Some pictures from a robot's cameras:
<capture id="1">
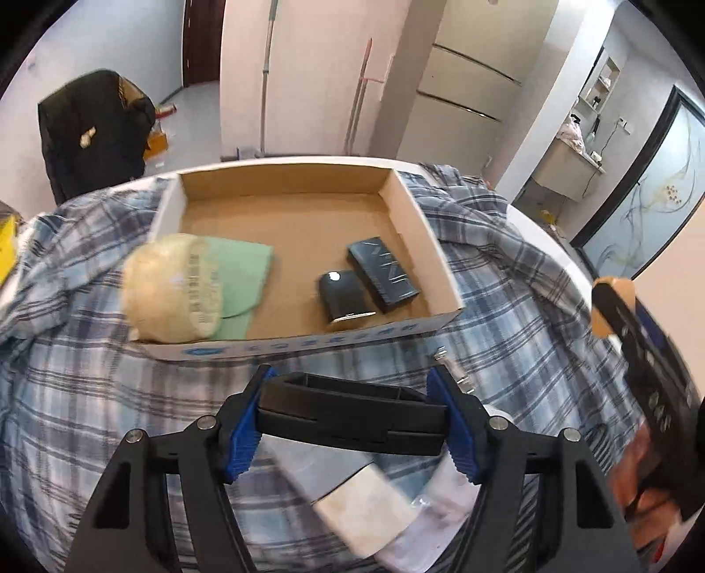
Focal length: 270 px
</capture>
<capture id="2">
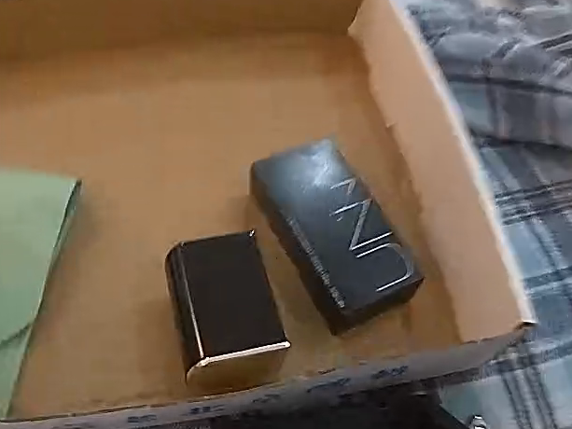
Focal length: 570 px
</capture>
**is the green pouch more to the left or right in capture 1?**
Left.

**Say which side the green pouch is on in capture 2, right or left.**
Left.

